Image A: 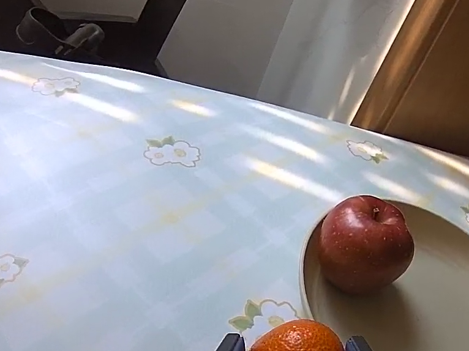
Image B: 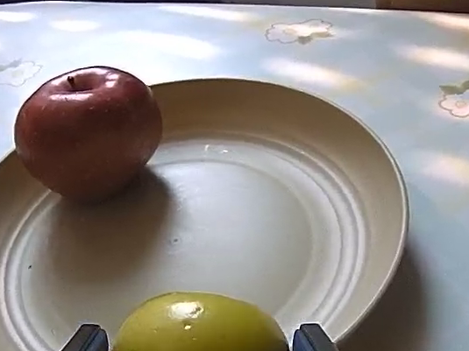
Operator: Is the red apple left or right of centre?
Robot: left
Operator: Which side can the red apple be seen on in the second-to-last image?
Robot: right
